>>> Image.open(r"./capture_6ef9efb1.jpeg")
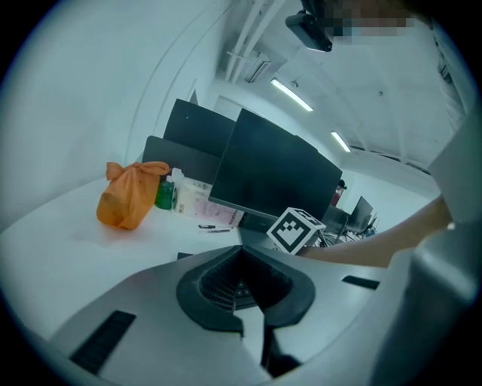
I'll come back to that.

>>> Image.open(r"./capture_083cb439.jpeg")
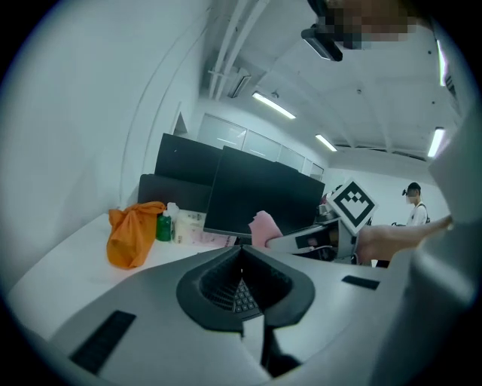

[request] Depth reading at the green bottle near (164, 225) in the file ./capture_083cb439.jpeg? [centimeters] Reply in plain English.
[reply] It's about 41.0 cm away.
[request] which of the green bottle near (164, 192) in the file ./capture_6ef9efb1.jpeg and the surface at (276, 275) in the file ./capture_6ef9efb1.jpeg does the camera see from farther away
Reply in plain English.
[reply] That's the green bottle near (164, 192) in the file ./capture_6ef9efb1.jpeg.
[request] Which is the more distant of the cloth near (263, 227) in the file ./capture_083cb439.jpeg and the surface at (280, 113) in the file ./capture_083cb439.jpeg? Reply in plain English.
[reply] The surface at (280, 113) in the file ./capture_083cb439.jpeg, it's more distant.
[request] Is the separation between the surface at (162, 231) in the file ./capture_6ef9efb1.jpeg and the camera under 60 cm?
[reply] Yes
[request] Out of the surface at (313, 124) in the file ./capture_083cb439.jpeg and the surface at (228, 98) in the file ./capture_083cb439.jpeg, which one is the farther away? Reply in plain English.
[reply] That would be the surface at (313, 124) in the file ./capture_083cb439.jpeg.
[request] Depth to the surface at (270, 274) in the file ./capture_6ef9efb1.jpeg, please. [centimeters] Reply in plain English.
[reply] The depth is 6.9 cm.
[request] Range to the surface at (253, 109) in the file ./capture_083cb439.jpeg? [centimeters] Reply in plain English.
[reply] Close to 273.8 cm.
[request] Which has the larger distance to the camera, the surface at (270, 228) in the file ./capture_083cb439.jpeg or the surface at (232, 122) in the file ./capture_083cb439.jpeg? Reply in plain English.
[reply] Farther: the surface at (232, 122) in the file ./capture_083cb439.jpeg
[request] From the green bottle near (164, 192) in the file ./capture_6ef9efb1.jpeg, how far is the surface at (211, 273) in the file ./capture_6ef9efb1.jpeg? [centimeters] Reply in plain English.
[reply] 42.2 cm or so.
